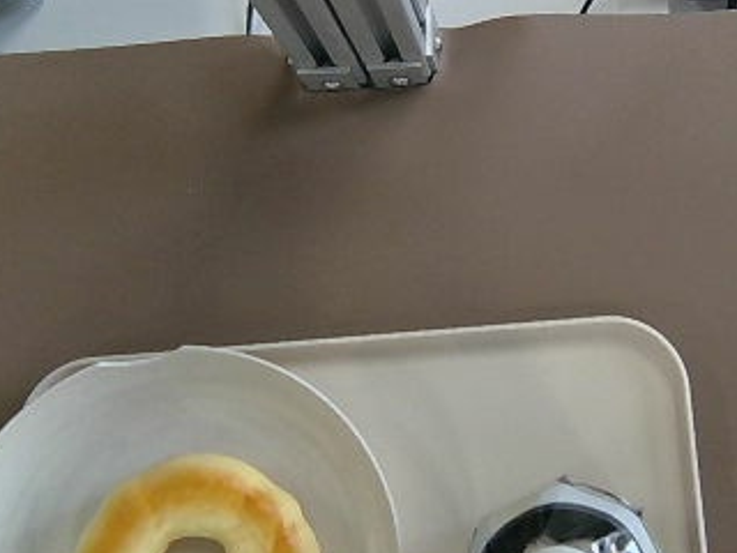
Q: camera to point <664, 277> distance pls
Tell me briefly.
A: Point <664, 277> sits 47.8 cm from the camera.
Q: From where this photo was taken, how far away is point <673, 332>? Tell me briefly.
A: From the viewpoint of this photo, point <673, 332> is 47.3 cm away.
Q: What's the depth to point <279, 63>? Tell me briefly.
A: The range from the camera to point <279, 63> is 53.6 cm.
